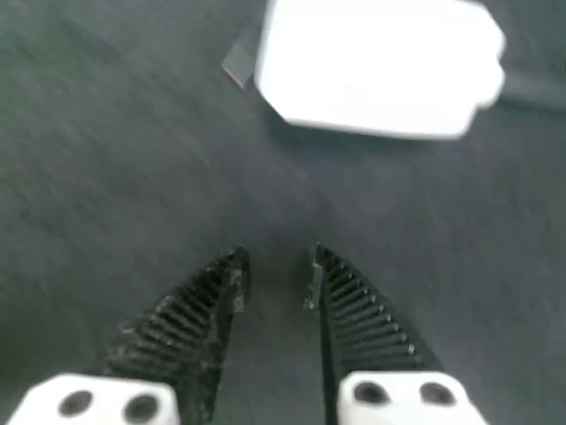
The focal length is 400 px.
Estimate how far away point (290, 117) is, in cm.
11.3
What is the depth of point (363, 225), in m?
0.130
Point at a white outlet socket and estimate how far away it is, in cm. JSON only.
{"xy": [380, 66], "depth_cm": 10.8}
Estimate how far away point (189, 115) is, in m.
0.116
